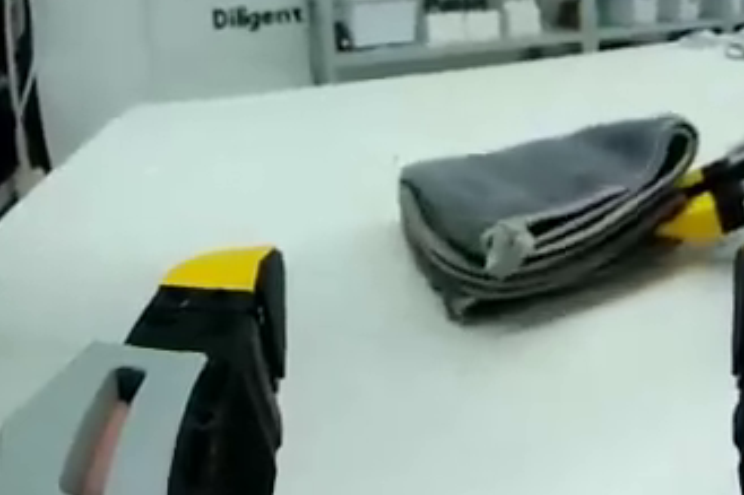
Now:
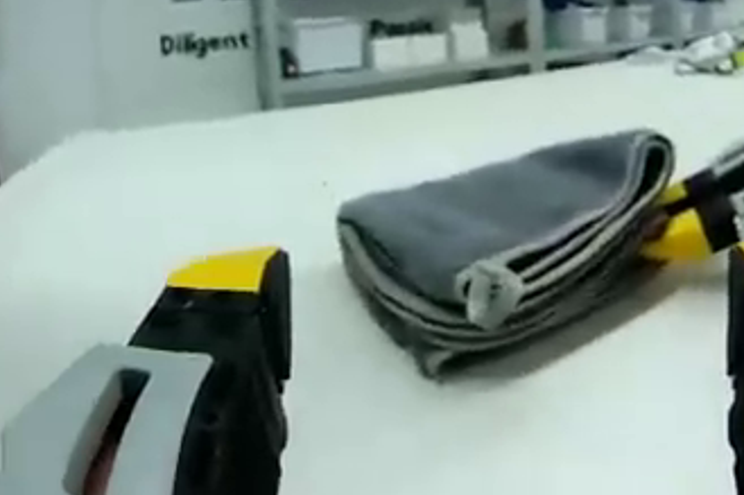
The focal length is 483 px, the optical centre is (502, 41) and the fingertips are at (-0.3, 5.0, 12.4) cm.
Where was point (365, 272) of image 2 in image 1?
[415, 226]
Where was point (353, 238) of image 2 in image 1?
[410, 197]
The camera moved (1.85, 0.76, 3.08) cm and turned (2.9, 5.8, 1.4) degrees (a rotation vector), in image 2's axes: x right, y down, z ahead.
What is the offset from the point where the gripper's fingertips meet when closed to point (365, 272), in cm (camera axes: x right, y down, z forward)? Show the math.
Match in image 1: (415, 226)
Lens distortion: too large to triangulate
Depth by eye ≈ 25.1 cm
Right of the camera ≈ -8.0 cm
Down from the camera ≈ 13.5 cm
Offset = (right, down, depth) - fingertips = (-8.0, 13.5, 25.1) - (-0.3, 5.0, 12.4) = (-7.7, 8.5, 12.7) cm
Is that point where the fingertips would close? no
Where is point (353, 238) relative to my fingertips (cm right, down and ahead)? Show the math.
Match in image 1: (410, 197)
Lens distortion: too large to triangulate
Depth by eye ≈ 26.6 cm
Right of the camera ≈ -9.0 cm
Down from the camera ≈ 12.0 cm
Offset = (right, down, depth) - fingertips = (-9.0, 12.0, 26.6) - (-0.3, 5.0, 12.4) = (-8.7, 7.0, 14.2) cm
Is that point where the fingertips would close? no
